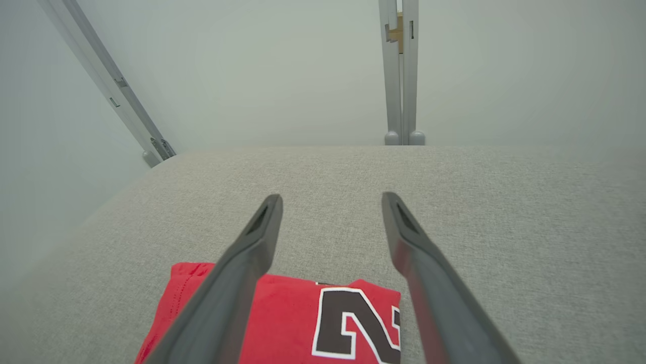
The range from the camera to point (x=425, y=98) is 612 mm.
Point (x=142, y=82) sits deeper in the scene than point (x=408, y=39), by 353 mm.
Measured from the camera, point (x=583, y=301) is 178 mm away.
